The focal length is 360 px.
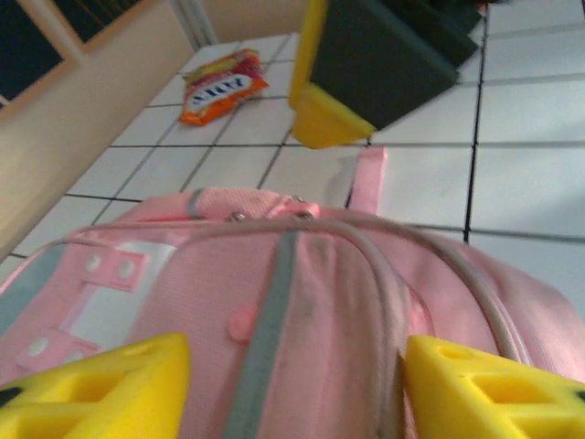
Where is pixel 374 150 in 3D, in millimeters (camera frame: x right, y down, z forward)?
(84, -71, 362)

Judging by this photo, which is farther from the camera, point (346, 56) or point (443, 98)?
point (443, 98)

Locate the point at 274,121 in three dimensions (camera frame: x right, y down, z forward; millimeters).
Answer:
(-20, -126, 455)

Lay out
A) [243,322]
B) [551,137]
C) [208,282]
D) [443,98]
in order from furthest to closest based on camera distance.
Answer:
[443,98]
[551,137]
[208,282]
[243,322]

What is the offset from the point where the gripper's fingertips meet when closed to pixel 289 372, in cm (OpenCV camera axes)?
(-0.2, 2.3, 4.3)

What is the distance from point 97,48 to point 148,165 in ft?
0.79

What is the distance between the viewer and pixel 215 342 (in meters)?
0.17

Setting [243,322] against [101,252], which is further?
[101,252]

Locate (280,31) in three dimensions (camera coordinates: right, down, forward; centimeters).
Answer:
(-2.0, -35.3, 66.9)

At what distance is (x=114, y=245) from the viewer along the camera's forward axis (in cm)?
26.4

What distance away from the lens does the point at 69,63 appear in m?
0.52

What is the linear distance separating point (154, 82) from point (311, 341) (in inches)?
25.64

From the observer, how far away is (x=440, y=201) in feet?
0.98

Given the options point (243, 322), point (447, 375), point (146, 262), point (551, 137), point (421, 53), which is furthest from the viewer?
point (551, 137)

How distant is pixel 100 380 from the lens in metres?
0.07

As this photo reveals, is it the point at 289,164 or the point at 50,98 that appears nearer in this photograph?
the point at 289,164

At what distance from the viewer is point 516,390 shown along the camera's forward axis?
0.07 meters

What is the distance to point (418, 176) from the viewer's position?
12.77 inches

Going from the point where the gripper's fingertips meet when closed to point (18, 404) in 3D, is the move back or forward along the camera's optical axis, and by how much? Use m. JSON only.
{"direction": "back", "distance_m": 0.034}

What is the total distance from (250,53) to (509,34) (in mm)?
349

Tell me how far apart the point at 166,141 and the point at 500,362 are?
19.72 inches

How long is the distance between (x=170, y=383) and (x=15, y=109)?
1.772 feet

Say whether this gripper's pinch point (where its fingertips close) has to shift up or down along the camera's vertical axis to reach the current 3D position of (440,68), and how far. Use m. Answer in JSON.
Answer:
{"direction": "up", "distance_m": 0.088}

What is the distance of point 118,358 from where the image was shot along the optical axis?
3.01 inches

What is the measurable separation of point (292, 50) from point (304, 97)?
0.48 meters

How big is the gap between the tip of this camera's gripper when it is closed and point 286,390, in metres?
0.05

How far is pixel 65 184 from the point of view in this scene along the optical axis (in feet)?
1.71
